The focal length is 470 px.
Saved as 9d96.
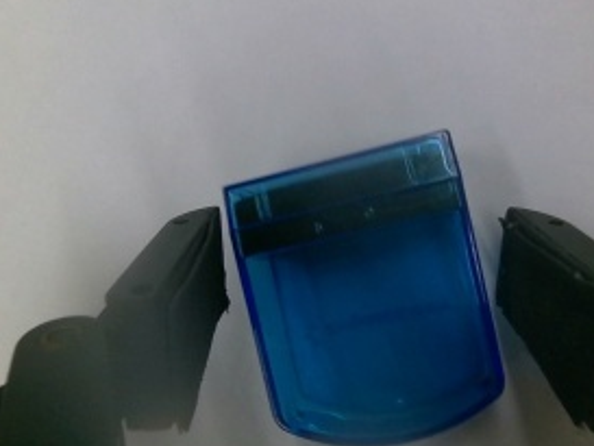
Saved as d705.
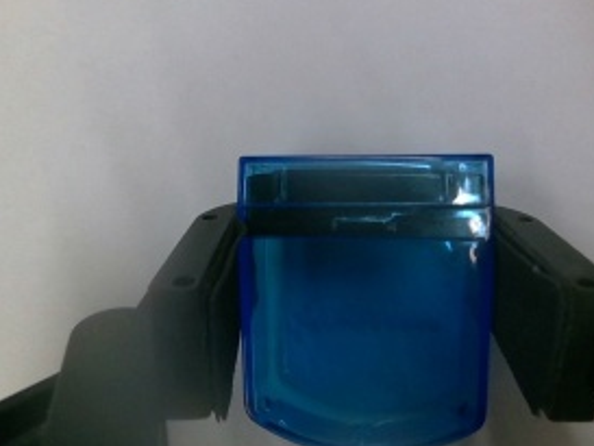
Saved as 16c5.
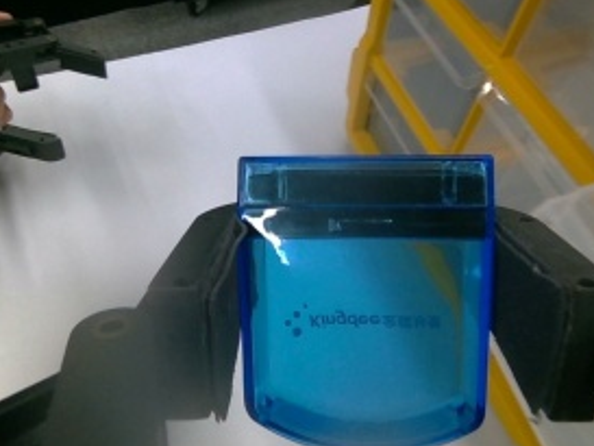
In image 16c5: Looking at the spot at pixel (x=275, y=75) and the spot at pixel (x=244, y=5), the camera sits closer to the spot at pixel (x=275, y=75).
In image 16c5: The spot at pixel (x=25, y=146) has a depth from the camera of 13.4 in.
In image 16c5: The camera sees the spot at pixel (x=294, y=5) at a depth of 68.4 in.
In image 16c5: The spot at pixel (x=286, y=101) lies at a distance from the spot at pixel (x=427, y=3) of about 9.7 in.
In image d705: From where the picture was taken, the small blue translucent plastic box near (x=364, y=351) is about 3.2 in away.
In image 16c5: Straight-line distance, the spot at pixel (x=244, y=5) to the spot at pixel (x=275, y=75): 53.2 in.
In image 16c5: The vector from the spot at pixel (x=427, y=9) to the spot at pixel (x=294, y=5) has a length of 62.6 in.
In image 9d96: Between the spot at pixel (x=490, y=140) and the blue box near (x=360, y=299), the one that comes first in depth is the blue box near (x=360, y=299).
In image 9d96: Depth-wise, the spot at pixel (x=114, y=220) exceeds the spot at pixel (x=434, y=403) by 2.1 in.
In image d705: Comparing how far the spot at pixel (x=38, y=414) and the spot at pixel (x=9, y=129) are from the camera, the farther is the spot at pixel (x=9, y=129).
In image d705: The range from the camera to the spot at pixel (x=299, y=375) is 3.3 in.
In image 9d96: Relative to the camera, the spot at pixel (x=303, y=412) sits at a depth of 3.3 in.
